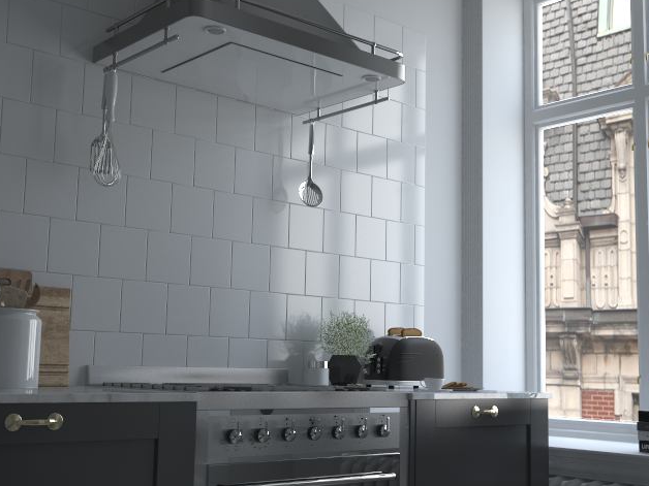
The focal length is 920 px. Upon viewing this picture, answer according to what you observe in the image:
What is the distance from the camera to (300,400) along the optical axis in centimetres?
253

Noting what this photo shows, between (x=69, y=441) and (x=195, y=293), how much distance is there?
104cm

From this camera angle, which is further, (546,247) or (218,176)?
(546,247)

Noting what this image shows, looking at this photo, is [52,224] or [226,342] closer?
[52,224]

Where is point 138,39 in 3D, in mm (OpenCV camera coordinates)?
(-538, -591, 2659)

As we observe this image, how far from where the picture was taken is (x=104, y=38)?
291 cm

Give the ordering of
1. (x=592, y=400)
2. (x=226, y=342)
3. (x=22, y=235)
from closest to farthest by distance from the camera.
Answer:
(x=22, y=235), (x=226, y=342), (x=592, y=400)

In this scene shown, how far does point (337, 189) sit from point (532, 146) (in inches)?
44.5

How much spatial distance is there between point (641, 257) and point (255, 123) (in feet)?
5.42

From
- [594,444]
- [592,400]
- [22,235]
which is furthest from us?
[592,400]

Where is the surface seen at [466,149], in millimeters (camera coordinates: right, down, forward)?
(624, -413, 4033)

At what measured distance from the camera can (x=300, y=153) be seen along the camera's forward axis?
3.41 meters

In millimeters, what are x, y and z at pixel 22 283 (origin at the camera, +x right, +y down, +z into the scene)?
(-866, 116, 2618)

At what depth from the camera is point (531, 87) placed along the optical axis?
4.21 metres

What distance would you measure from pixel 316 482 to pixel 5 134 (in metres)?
1.34

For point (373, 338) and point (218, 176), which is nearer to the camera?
point (218, 176)

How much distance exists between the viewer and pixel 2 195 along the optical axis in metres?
2.64

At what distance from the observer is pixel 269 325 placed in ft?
10.6

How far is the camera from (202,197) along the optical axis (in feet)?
10.2

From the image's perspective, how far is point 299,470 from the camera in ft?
8.19

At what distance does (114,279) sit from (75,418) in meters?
0.84

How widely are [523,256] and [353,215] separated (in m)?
0.97

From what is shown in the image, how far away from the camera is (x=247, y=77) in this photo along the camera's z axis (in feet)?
9.77
